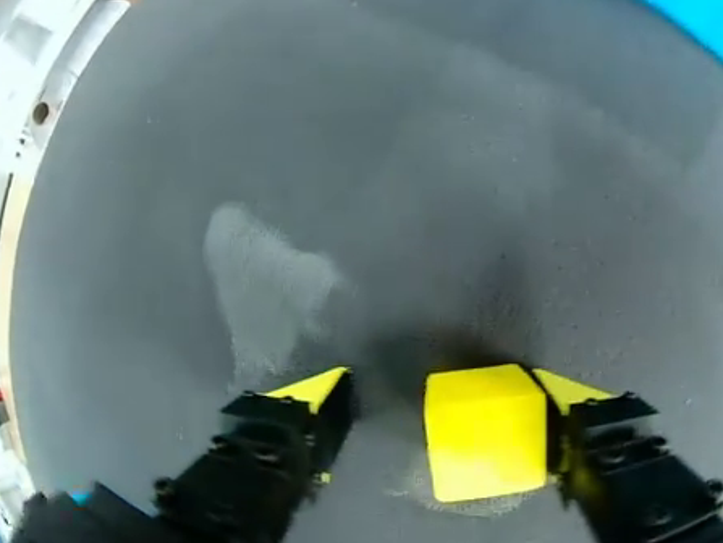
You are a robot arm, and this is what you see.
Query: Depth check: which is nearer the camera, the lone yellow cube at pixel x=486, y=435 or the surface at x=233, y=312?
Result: lone yellow cube at pixel x=486, y=435
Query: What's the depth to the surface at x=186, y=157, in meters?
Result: 0.128
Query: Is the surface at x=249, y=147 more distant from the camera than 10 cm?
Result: Yes.
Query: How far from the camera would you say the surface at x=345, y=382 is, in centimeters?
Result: 10.6
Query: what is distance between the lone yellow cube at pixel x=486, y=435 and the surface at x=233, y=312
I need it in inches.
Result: 3.7
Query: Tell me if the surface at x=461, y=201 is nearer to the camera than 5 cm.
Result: No.
